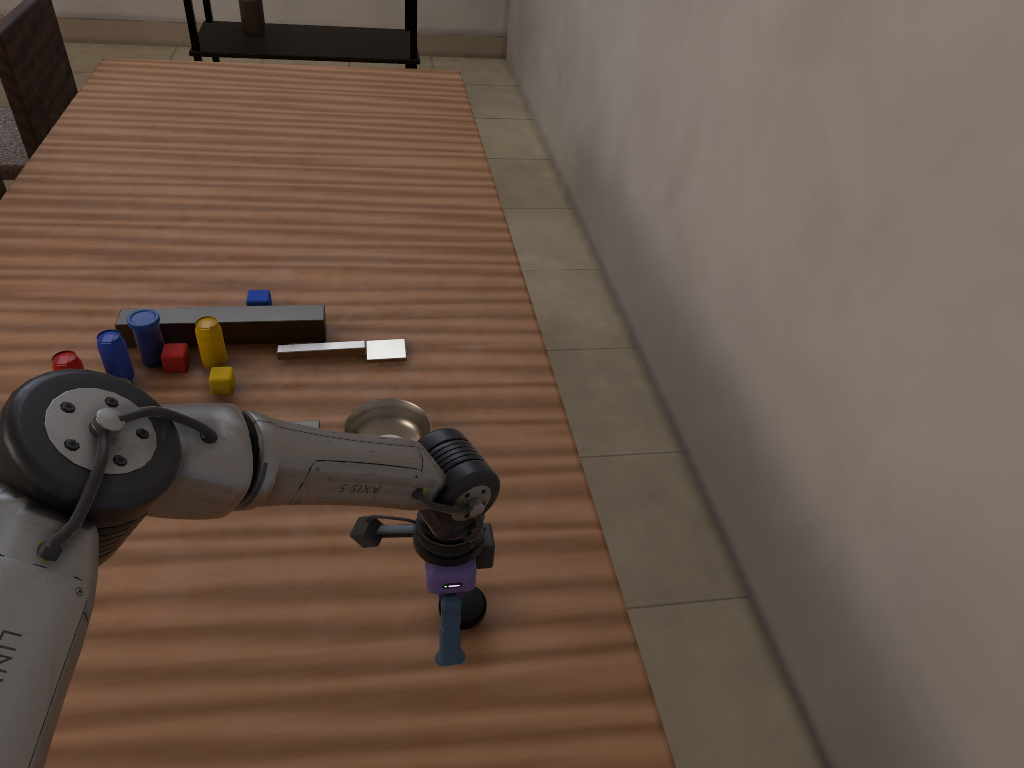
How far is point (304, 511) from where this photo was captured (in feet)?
3.453

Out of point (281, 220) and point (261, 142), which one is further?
point (261, 142)

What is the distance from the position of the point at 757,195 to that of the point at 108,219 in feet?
4.731

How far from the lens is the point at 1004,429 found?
108.7 cm

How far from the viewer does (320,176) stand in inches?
71.51

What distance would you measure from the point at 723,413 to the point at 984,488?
2.823ft

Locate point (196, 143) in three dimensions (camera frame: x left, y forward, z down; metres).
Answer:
(0.797, 1.892, -0.608)

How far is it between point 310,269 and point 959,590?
128.8 cm

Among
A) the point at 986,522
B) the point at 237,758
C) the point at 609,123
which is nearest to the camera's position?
the point at 237,758

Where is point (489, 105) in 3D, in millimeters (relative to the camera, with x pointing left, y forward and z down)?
(125, 4174, -1553)

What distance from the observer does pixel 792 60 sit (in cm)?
158.8

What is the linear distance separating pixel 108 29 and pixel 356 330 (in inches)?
160.89

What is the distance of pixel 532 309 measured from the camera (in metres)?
1.475

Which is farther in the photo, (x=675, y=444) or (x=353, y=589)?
(x=675, y=444)

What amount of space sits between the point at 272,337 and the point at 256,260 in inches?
11.11

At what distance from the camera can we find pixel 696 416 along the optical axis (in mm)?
2138

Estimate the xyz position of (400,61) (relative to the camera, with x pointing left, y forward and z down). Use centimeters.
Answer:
(48.7, 327.1, -140.9)

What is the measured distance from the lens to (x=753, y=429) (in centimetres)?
181.6

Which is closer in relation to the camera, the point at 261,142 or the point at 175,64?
the point at 261,142

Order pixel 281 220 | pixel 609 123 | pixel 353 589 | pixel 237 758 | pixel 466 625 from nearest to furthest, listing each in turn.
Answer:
pixel 237 758 < pixel 466 625 < pixel 353 589 < pixel 281 220 < pixel 609 123

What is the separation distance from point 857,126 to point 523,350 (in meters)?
0.745

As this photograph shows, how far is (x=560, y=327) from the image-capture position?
265.5 centimetres

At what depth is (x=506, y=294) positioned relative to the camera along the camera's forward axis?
1504 millimetres
